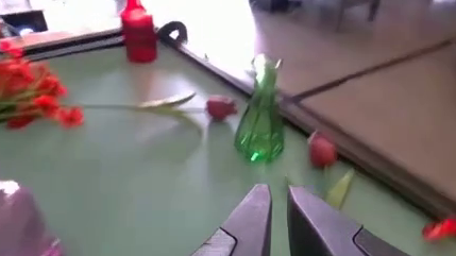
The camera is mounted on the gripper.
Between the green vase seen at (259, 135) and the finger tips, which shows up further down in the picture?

The finger tips.

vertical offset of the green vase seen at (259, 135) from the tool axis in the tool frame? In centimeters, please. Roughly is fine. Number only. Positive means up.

-9

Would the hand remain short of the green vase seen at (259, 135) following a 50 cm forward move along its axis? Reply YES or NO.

NO.

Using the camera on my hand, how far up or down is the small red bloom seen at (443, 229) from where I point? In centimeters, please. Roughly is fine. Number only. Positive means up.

-15

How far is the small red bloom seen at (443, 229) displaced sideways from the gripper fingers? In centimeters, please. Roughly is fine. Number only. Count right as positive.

18

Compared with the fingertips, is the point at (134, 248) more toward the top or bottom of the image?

Bottom.

